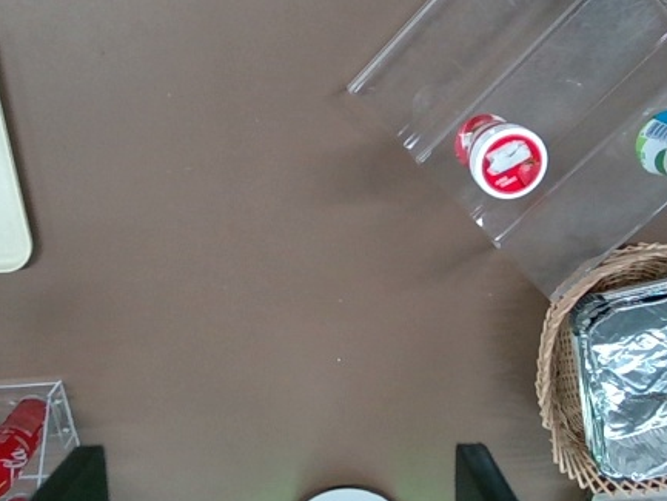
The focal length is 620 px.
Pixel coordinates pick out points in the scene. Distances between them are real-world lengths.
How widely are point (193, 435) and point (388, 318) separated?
27.3 centimetres

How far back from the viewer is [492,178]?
1.433 feet

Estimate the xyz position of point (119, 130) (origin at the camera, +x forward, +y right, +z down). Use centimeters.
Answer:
(59.3, -20.9, -11.8)

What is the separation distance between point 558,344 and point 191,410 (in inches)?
16.33

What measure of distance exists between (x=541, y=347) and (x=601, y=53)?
0.29 meters

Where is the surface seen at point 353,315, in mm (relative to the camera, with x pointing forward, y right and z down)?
(671, 22, 71)

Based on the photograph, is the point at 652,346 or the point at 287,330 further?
the point at 287,330

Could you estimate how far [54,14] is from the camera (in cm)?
55.5

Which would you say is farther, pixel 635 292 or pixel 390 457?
pixel 390 457

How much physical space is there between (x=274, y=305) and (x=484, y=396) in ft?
0.88

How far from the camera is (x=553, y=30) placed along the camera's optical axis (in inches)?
22.36

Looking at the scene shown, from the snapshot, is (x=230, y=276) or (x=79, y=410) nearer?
(x=230, y=276)

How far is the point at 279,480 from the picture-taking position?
75.0 centimetres

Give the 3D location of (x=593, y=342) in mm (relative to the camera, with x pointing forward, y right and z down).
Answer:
(596, 250, 89)

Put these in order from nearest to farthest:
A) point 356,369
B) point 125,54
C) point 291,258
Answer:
point 125,54 → point 291,258 → point 356,369

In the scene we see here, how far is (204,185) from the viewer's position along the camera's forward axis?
24.22 inches

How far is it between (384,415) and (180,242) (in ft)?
1.01

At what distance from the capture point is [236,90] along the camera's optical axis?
58.3 centimetres

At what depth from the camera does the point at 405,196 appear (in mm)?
624

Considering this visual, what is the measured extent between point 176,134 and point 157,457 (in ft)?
1.28

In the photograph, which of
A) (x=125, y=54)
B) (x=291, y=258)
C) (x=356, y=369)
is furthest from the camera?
(x=356, y=369)

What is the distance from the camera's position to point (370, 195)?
0.62 metres

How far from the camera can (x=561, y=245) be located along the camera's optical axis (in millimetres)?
610
